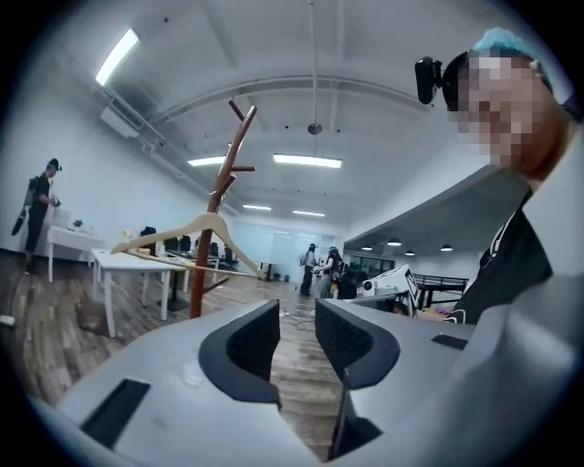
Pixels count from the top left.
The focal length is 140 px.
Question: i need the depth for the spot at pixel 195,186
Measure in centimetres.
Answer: 358.3 centimetres

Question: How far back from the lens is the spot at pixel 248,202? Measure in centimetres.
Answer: 572.2 centimetres

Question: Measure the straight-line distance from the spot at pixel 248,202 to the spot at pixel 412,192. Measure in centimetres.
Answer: 557.9 centimetres

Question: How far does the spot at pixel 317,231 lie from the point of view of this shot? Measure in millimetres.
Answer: 5588 millimetres

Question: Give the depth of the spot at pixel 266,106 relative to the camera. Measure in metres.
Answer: 1.952 metres

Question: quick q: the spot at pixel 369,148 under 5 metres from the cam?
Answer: Yes

